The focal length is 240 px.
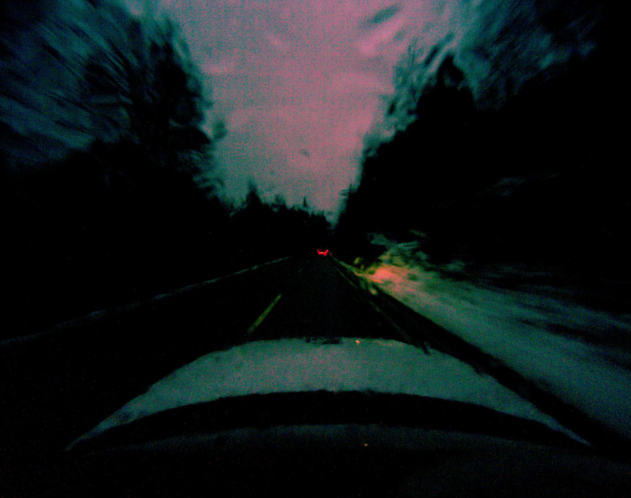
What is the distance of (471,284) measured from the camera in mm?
6717

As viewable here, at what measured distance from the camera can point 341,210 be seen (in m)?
56.7

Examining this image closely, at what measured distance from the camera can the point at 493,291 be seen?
225 inches

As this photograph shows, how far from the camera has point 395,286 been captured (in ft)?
29.0

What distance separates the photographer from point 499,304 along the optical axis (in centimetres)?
515

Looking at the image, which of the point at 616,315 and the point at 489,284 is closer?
the point at 616,315

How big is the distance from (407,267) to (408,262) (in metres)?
0.32

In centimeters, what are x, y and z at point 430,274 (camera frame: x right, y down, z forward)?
(435, 105, 932)

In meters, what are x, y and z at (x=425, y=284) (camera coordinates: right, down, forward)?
(3.94, 1.34, 8.83)

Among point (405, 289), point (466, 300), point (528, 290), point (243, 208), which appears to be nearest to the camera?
point (528, 290)

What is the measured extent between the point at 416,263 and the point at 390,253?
7.88 feet

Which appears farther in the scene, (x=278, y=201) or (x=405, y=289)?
(x=278, y=201)

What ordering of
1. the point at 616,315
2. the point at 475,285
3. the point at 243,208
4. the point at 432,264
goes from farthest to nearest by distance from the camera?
the point at 243,208 > the point at 432,264 > the point at 475,285 > the point at 616,315

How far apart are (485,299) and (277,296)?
5.84 meters

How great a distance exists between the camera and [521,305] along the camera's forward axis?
4757 millimetres

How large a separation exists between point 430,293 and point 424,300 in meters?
0.67

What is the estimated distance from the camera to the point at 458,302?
6125 millimetres

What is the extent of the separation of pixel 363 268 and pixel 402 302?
318 inches

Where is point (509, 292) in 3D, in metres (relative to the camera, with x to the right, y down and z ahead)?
(4.26, 1.00, 5.31)

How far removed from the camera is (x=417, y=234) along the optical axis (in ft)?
54.9

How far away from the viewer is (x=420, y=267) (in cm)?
1075

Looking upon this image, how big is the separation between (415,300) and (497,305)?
210 cm

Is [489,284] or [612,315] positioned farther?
[489,284]
